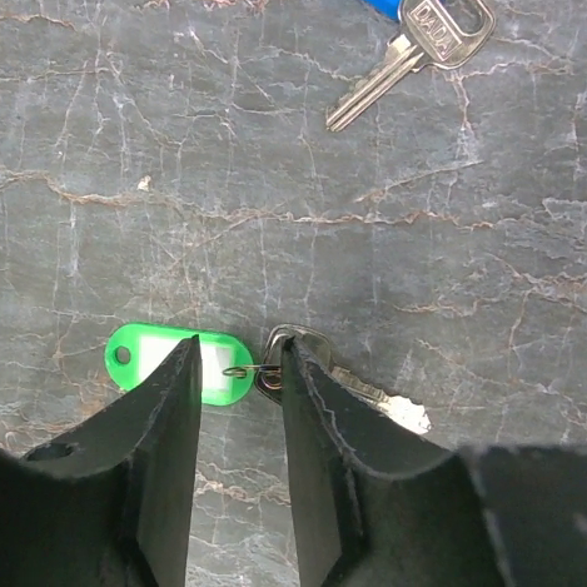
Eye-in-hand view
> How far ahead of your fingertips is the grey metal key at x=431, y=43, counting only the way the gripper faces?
6.6 cm
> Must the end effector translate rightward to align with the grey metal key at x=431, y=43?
yes
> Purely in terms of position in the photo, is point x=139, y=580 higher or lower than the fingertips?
lower
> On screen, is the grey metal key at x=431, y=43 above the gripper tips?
yes
